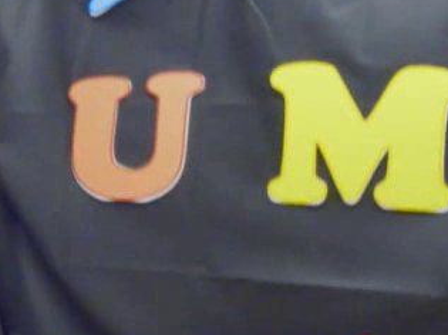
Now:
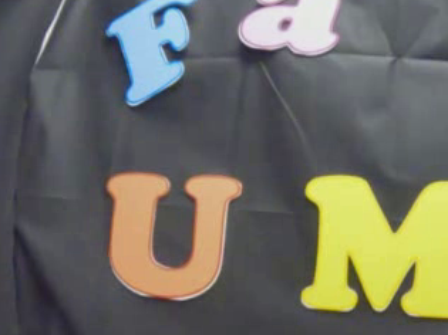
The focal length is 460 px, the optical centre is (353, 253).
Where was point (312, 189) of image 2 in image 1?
[277, 77]
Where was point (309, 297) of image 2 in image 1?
[276, 190]
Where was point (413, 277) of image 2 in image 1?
[386, 167]
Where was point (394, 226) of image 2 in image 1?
[365, 113]
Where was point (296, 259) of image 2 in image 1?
[262, 151]
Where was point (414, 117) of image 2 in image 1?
[386, 6]
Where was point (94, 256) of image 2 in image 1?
[57, 164]
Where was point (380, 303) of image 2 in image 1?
[351, 195]
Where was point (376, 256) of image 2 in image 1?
[346, 145]
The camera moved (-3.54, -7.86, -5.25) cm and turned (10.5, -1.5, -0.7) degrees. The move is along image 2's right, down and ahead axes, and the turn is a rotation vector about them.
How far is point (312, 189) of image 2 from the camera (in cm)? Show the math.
Match in image 1: (277, 77)
Lens distortion: too large to triangulate
Depth: about 93.3 cm
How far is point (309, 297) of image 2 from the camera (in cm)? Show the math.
Match in image 1: (276, 190)
Lens distortion: too large to triangulate
Depth: about 93.4 cm
